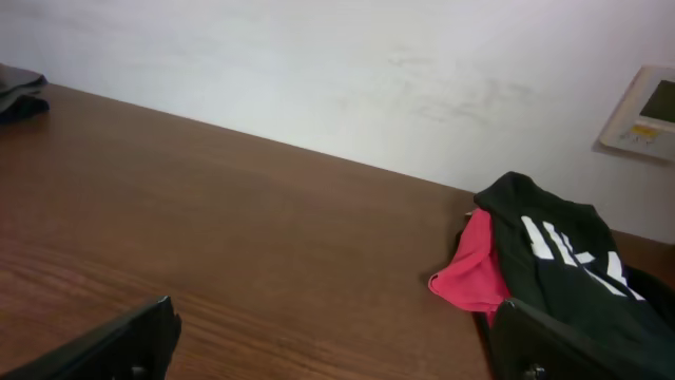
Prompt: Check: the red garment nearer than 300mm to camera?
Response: No

